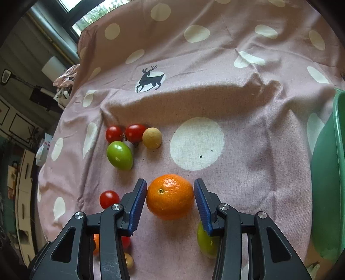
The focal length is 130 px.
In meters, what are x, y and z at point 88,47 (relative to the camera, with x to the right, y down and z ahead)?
(-0.322, -0.387, 0.326)

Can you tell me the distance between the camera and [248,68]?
145mm

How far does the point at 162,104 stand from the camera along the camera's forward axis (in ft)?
0.57

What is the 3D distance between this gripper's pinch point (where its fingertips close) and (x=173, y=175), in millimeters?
16

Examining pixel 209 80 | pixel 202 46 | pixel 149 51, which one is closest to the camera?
pixel 209 80

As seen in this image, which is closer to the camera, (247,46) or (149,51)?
(247,46)

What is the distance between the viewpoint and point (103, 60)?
0.37 metres

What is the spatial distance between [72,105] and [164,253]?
1.533ft

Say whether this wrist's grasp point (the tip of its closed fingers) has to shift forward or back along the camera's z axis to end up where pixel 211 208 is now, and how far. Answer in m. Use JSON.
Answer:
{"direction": "back", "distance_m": 0.054}

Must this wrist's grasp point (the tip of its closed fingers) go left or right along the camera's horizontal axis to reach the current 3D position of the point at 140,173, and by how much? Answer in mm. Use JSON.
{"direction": "left", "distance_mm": 42}

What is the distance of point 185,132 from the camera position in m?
0.17

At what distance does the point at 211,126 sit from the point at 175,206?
0.10 meters

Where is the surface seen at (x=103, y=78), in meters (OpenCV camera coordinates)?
(-0.211, -0.215, 0.333)

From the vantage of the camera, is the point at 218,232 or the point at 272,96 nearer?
the point at 218,232

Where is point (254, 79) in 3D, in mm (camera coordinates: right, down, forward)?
(102, -86, 126)

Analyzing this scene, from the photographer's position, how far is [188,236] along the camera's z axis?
0.378ft

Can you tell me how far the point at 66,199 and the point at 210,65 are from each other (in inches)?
15.25

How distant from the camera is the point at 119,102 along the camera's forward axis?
7.60 inches

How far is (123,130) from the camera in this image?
20.2 cm

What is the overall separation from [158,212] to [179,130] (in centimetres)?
10.7

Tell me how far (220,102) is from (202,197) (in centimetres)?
11.8

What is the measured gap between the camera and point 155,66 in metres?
0.26

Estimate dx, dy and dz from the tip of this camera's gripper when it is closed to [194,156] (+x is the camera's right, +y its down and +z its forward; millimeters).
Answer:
(25, -26, 22)

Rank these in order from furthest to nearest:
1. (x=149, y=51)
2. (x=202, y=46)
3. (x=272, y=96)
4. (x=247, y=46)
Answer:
(x=149, y=51)
(x=202, y=46)
(x=247, y=46)
(x=272, y=96)

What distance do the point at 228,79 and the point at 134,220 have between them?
0.18 m

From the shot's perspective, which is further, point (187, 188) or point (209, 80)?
point (209, 80)

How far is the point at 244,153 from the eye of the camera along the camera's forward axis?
0.13 m
